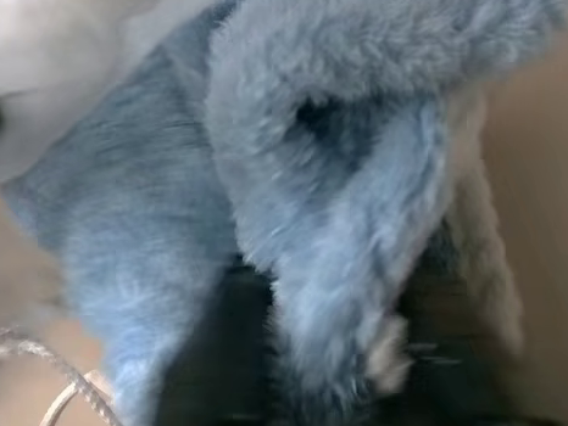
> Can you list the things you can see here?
Fluffy fabric, a pale cord, dark gripper parts, a whitish blurry thing, a tan surface
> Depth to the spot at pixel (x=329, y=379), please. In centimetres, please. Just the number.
6.1
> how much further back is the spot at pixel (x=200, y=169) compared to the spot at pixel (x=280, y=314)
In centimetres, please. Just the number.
3.0
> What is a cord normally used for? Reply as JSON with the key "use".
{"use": "tying or fastening things"}
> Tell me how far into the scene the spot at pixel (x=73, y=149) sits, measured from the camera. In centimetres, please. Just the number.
10.1
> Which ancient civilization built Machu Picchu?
The Inca
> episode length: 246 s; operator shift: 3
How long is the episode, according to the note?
246 seconds
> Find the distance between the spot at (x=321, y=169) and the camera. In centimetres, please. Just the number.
6.6
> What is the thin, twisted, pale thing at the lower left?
It looks like a piece of cord or rope.
